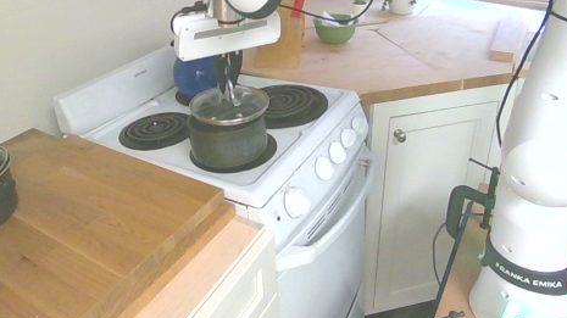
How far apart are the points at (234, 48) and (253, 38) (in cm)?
3.8
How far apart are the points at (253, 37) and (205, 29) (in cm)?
9.7
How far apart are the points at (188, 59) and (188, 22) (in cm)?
6.8
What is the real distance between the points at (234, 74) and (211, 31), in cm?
11.5
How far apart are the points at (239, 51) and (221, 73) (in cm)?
5.4
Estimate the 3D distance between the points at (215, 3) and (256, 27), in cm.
10.9
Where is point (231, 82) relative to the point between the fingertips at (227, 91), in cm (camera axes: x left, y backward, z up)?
-0.7, 2.4, 1.9
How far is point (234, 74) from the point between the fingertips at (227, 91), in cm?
4.7
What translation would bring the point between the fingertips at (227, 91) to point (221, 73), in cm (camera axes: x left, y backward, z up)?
1.1, 4.4, 3.5
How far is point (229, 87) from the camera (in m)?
0.950
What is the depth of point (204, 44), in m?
0.859
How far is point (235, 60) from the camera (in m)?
0.912
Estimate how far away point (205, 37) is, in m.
0.855
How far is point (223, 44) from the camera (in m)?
0.874
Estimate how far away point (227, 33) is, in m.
0.868
